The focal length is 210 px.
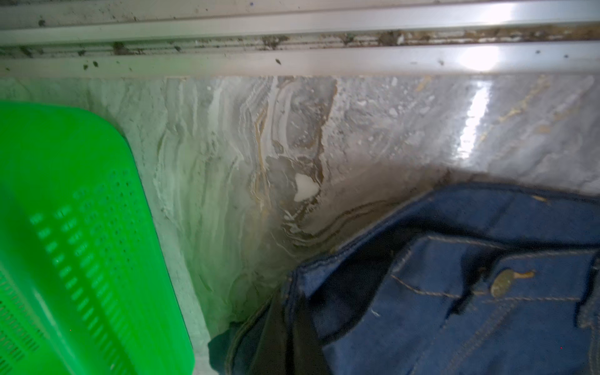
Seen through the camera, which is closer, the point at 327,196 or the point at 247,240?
the point at 327,196

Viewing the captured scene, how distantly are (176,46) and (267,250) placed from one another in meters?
0.163

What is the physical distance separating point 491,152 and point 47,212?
23.6 cm

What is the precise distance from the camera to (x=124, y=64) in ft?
0.513

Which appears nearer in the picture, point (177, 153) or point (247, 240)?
point (177, 153)

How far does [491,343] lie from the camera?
0.497 feet

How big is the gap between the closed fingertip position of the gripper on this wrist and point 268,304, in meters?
0.044

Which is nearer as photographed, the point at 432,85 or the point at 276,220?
the point at 432,85

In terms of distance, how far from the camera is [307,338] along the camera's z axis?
0.067 metres

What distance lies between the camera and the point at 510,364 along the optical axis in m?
0.158

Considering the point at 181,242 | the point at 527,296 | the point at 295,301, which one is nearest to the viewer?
the point at 295,301

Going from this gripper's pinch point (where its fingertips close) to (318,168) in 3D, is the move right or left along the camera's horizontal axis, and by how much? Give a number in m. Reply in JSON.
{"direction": "right", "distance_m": 0.024}

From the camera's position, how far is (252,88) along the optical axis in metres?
0.132

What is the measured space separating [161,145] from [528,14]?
23.6 centimetres

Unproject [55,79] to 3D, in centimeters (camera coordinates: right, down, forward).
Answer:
(-16.6, -7.1, 15.2)

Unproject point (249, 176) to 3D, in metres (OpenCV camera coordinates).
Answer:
(-0.027, -0.006, 0.157)

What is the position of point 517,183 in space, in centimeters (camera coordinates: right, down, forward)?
(14.4, 0.0, 13.0)

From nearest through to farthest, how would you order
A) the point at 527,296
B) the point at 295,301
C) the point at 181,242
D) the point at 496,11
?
1. the point at 295,301
2. the point at 496,11
3. the point at 527,296
4. the point at 181,242

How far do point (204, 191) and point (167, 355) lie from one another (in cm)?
15.6

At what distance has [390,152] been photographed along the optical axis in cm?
13.5

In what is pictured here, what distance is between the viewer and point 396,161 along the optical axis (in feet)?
0.447

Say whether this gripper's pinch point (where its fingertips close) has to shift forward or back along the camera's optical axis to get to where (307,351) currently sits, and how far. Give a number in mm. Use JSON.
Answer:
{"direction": "back", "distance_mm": 32}

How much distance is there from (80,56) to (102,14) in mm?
40

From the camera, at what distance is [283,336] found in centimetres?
6.7

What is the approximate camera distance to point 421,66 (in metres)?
0.128

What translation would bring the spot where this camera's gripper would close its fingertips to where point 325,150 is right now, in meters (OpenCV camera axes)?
(0.028, -0.071, 0.047)

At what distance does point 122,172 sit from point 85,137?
28 millimetres
